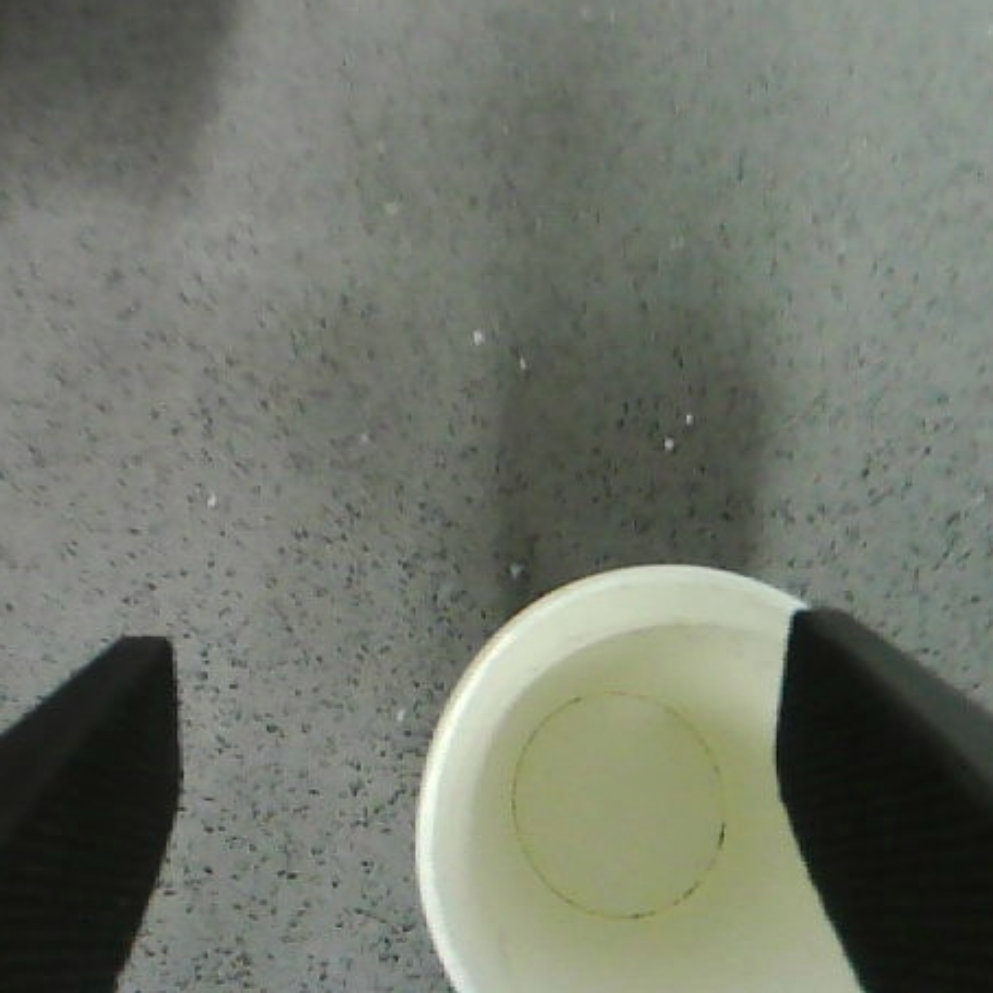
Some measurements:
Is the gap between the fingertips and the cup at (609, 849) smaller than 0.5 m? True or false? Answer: true
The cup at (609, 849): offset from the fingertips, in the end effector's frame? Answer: 0.038 m to the right, 0.144 m down, 0.131 m forward
